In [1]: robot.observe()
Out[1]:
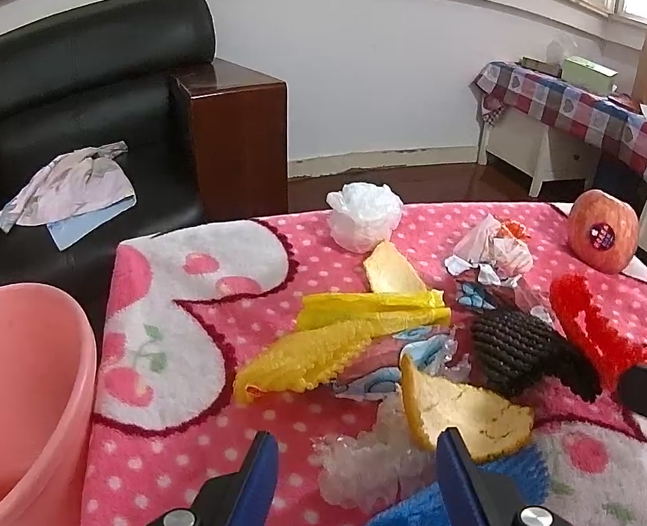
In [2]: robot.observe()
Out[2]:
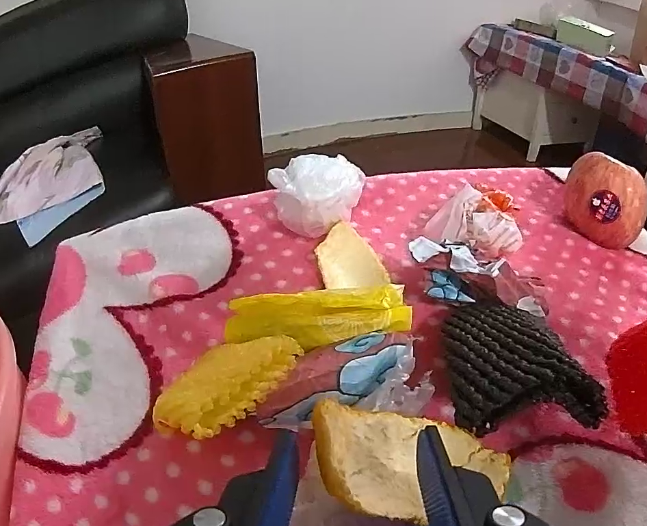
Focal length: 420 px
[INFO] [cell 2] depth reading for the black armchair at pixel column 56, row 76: 93 cm.
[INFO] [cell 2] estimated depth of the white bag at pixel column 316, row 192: 27 cm.
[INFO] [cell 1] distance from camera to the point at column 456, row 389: 19 cm.
